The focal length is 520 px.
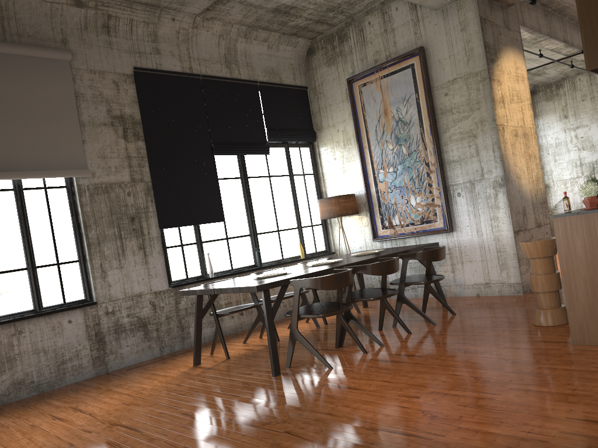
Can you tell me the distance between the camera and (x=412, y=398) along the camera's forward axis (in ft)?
13.9

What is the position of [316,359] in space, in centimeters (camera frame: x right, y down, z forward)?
(21, 138, 604)

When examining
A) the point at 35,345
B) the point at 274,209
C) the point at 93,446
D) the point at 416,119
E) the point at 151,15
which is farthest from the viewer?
the point at 274,209

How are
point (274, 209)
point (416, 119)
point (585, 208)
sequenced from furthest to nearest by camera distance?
point (274, 209), point (416, 119), point (585, 208)

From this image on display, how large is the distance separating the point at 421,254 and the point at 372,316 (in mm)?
1749

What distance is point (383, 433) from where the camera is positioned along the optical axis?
3613mm

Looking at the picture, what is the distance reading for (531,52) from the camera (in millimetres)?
11457

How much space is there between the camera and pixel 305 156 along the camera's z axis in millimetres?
10438

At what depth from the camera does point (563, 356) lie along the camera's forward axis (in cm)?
468

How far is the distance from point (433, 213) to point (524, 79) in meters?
2.76

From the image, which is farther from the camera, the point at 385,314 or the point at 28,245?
the point at 385,314

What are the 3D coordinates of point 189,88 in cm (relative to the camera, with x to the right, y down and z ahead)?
(-182, -253, 859)

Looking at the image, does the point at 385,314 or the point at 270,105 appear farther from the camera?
the point at 270,105

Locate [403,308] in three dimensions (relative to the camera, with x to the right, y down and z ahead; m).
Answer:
(1.71, 1.11, 8.48)

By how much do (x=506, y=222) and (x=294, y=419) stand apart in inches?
208

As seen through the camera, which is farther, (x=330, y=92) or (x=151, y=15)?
(x=330, y=92)

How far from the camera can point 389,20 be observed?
9.01m

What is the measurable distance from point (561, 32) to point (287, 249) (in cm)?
765

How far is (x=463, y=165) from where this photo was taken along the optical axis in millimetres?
8361

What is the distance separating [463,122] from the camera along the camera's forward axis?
27.1 feet

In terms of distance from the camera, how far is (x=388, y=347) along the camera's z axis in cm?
602

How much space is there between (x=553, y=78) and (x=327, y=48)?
35.9ft

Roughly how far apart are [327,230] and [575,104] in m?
11.7
